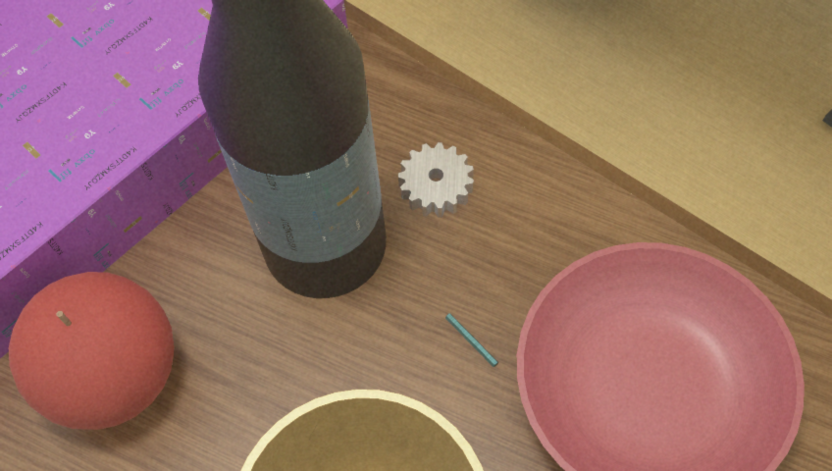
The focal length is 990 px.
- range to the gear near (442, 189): 48.1cm
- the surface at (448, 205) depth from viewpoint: 48.2cm
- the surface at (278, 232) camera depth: 41.1cm
